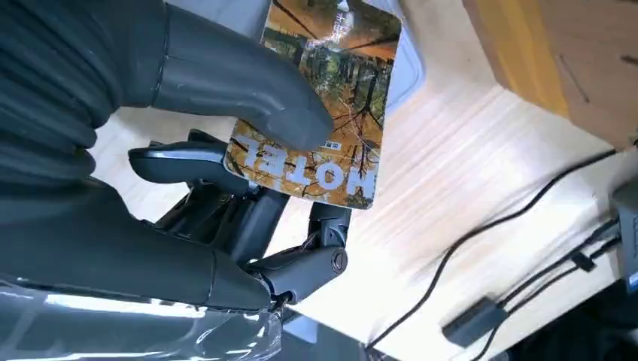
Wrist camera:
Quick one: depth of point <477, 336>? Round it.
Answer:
Its depth is about 40cm.
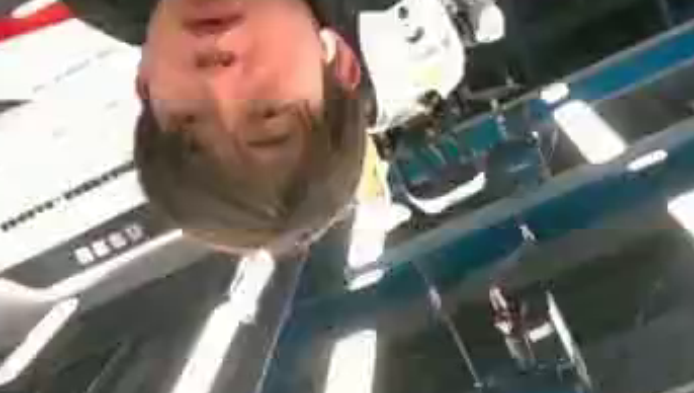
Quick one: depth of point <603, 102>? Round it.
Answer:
Its depth is about 539cm.
